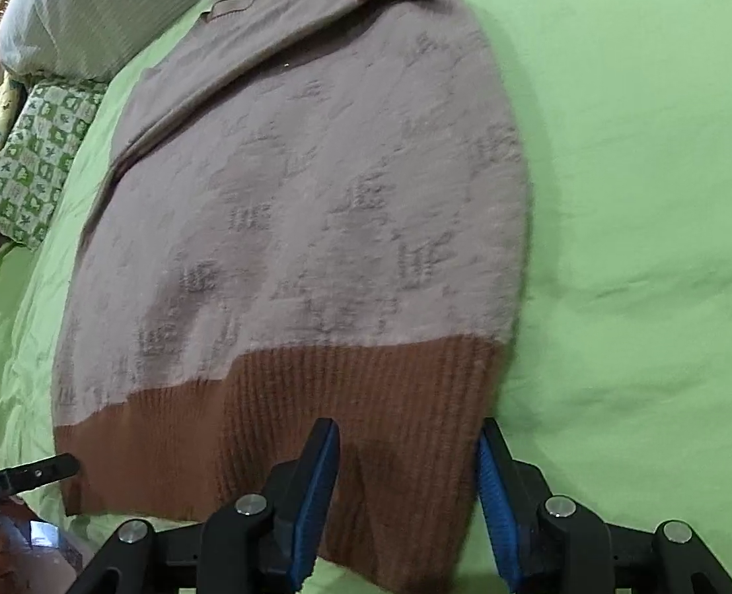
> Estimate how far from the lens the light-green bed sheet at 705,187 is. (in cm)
That's 11.0 centimetres.
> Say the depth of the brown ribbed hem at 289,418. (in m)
Its depth is about 0.163 metres.
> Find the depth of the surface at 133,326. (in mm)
261 millimetres from the camera.
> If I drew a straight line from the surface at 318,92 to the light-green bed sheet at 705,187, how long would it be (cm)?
22.6 centimetres or so.
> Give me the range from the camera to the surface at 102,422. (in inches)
About 10.0 inches from the camera.
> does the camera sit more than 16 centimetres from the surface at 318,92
yep
